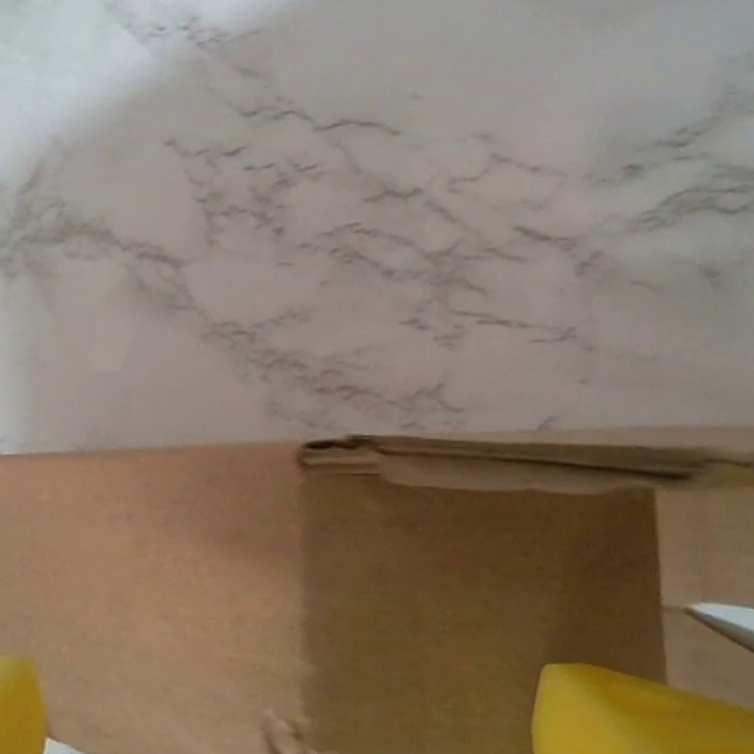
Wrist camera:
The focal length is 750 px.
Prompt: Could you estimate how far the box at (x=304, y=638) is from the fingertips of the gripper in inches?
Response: It measures 0.4 inches.

